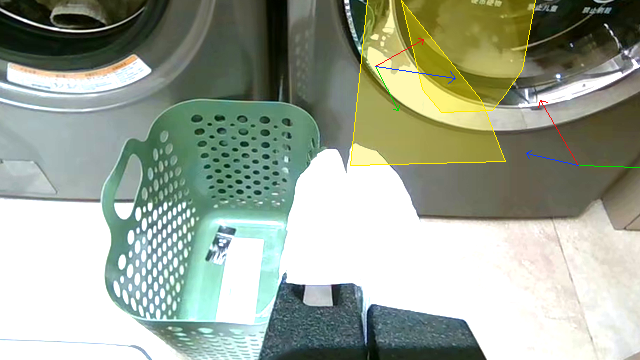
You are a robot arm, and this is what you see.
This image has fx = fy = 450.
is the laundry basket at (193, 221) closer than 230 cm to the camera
Yes.
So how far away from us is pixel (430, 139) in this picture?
About 81.3 cm.
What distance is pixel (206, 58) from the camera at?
About 71.5 cm.
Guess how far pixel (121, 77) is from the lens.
About 75.4 cm.
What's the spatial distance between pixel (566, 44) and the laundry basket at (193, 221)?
About 73.1 cm.
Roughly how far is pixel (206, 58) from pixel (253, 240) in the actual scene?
About 41.0 cm.
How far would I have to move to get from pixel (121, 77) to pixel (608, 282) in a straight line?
About 103.7 cm.
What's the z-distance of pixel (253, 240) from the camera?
About 96.5 cm.
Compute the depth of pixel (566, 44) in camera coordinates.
About 65.7 cm.
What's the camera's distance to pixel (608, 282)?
About 95.6 cm.
